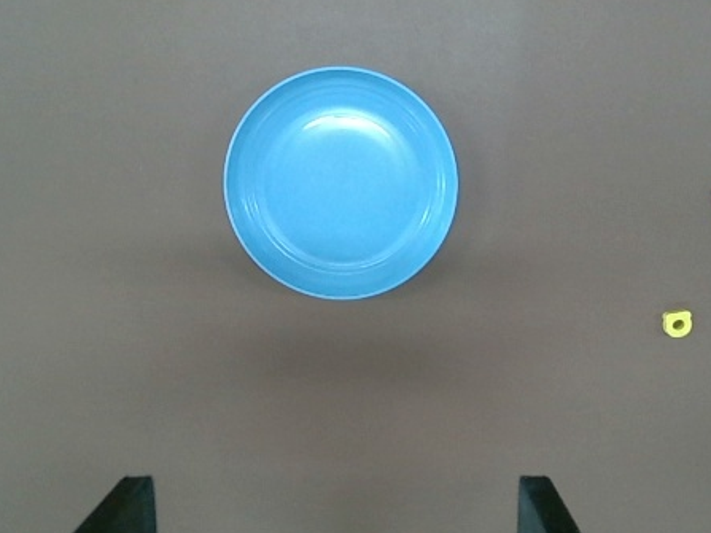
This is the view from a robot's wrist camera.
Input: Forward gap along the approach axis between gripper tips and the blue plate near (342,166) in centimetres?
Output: About 38.1 centimeters.
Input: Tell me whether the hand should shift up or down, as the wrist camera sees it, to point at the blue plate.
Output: Nudge it up.
